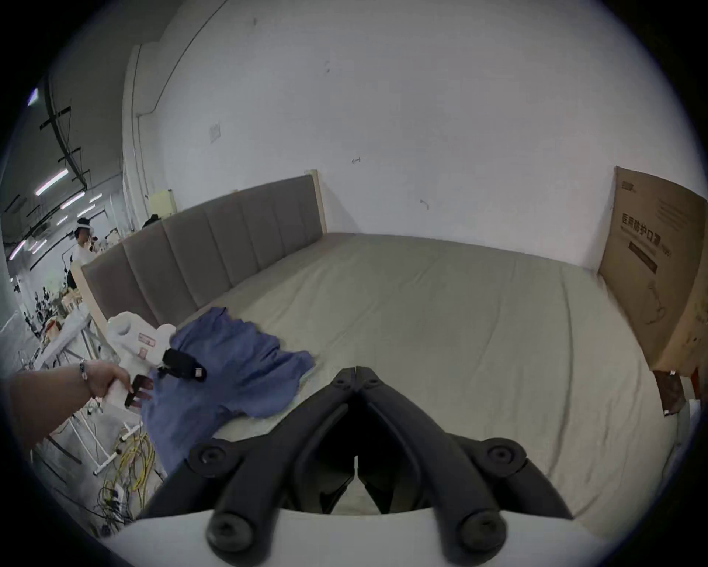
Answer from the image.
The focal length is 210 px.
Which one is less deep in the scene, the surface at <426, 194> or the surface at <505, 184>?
surface at <505, 184>

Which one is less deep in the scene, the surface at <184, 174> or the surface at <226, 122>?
surface at <226, 122>

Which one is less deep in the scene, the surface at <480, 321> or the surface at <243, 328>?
surface at <480, 321>

